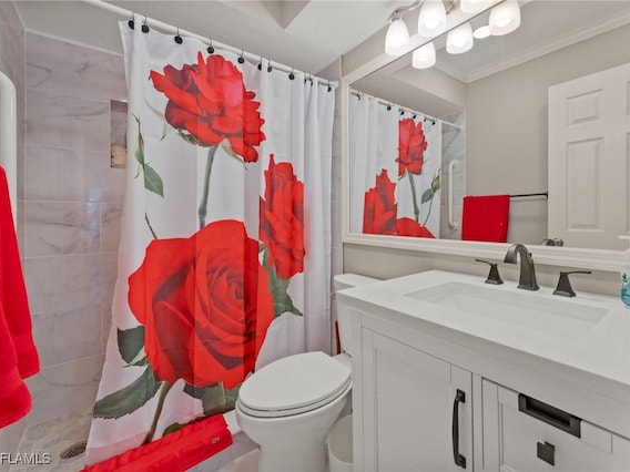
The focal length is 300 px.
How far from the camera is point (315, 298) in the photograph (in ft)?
5.97

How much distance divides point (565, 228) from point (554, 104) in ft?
1.38

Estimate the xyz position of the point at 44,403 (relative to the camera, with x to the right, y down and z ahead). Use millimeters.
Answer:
(-1447, 904, 1709)

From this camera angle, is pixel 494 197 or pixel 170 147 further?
pixel 170 147

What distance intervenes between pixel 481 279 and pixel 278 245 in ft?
3.33

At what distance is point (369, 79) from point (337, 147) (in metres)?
0.42

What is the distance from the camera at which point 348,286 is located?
5.29 feet

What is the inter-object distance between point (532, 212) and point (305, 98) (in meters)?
1.30

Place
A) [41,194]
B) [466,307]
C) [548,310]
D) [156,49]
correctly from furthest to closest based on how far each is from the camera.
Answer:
[41,194] > [156,49] > [466,307] > [548,310]

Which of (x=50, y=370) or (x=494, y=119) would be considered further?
(x=50, y=370)

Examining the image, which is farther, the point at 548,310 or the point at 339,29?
the point at 339,29

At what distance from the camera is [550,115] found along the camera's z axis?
0.99 metres

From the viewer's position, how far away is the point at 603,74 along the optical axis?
0.88 meters

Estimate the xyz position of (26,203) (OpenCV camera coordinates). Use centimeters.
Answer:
(-150, -17, 166)

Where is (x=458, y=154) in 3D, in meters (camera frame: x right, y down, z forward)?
(0.63, -0.35, 1.29)

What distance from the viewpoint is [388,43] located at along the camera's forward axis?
1.44 m

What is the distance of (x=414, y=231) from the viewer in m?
1.50

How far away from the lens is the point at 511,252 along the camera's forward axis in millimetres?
961

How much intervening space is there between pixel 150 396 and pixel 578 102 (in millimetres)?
2009

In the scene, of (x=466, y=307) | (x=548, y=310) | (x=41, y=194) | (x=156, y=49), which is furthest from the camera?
(x=41, y=194)

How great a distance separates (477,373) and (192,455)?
4.24ft

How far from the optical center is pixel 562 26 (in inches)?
38.0

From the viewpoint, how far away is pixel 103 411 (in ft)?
4.31
